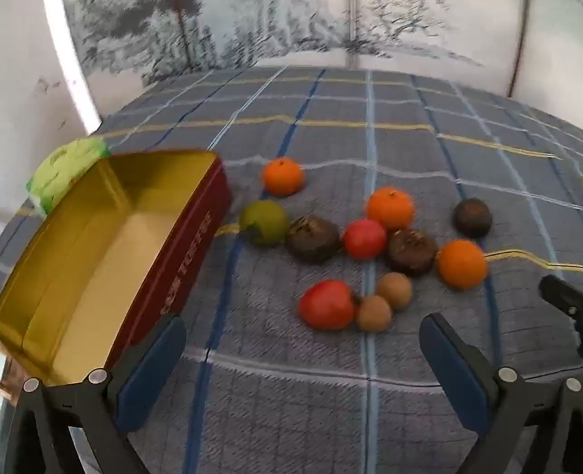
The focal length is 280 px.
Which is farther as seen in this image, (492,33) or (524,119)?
(492,33)

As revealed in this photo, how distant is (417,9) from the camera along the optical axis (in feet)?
1.627

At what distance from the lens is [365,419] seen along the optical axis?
5.24 inches

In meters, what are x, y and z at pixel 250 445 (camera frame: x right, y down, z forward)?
(-0.026, 0.122, 0.130)

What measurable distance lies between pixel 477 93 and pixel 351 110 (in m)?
0.381

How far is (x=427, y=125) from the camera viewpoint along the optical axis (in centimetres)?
35.5

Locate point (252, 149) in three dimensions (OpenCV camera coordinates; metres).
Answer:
(-0.049, -0.107, 0.330)

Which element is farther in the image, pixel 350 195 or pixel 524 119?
pixel 524 119

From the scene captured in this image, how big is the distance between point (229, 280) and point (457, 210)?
8.01 inches

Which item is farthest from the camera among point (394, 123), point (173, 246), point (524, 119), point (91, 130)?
point (91, 130)

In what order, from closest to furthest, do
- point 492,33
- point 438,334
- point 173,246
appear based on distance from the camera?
point 438,334 < point 173,246 < point 492,33

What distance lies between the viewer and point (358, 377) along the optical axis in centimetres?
15.0

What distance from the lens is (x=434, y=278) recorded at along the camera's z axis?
0.191 metres

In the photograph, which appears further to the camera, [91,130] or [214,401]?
[91,130]

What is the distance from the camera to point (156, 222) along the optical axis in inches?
10.24

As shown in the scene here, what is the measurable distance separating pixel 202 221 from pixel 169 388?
0.128 metres

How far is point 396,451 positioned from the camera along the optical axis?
11.6 centimetres

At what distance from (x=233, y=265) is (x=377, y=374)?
0.132 metres

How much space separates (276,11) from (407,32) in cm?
36.0

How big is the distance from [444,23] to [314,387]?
2.767ft

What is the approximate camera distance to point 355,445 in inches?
4.87

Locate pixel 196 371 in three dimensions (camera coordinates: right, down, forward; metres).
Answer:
(-0.063, 0.088, 0.162)

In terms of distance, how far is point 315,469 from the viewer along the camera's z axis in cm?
11.7
